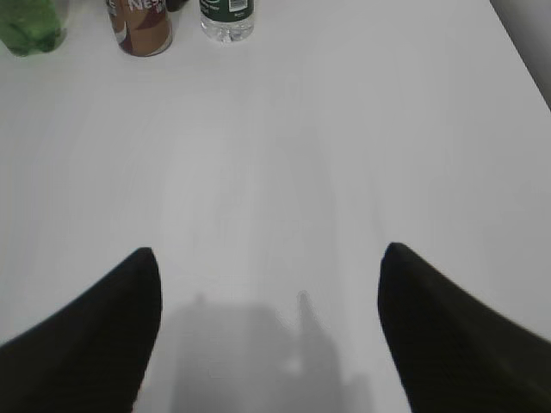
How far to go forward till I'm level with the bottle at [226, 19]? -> 337 mm more.
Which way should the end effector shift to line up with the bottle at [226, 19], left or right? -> Hmm, left.
